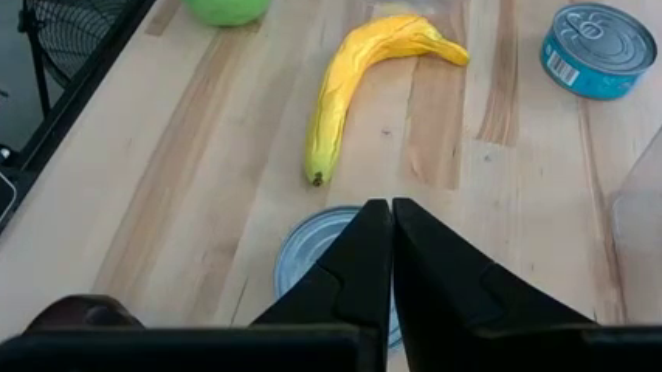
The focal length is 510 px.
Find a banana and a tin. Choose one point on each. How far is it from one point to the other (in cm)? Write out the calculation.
Banana: pixel (394, 36), depth ≈ 39.5 cm
Tin: pixel (597, 50), depth ≈ 40.2 cm
Difference across the image ≈ 16.4 cm
Depth difference = 40.2 - 39.5 = 0.7 cm
Distance = sqrt(difference across the image^2 + depth difference^2) = sqrt(16.4^2 + 0.7^2) = 16.4 cm
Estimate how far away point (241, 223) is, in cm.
31.9
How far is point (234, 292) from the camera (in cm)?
29.3
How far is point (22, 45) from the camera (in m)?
1.502
